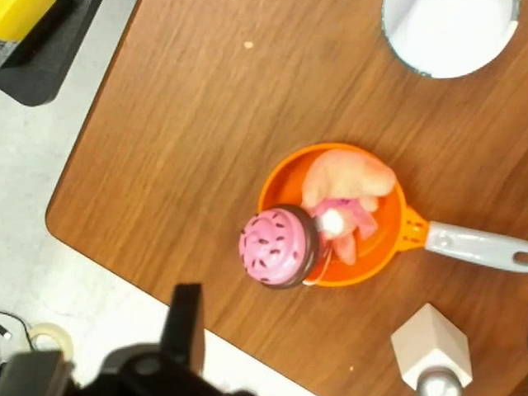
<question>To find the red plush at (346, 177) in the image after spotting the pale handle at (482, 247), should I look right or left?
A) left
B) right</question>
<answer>A</answer>
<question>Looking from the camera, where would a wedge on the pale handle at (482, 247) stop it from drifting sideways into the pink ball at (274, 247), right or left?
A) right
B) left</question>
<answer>B</answer>
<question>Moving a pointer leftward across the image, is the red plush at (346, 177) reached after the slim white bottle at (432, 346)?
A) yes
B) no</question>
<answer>A</answer>
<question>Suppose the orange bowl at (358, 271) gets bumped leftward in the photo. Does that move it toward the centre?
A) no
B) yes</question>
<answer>B</answer>
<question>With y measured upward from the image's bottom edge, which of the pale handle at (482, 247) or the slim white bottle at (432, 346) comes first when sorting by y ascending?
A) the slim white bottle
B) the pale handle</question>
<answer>A</answer>
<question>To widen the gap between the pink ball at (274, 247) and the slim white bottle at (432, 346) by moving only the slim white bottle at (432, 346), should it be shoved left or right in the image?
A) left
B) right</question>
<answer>B</answer>
